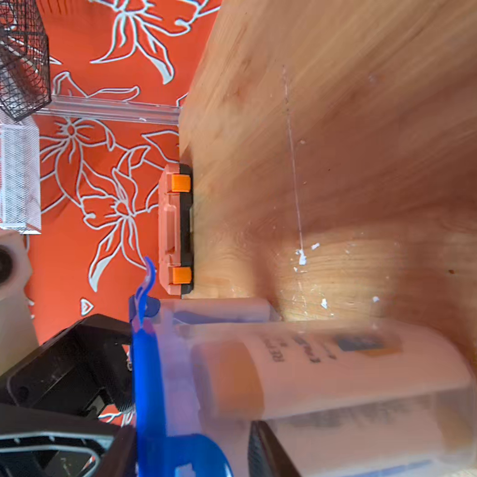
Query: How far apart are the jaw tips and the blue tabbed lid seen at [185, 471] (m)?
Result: 0.009 metres
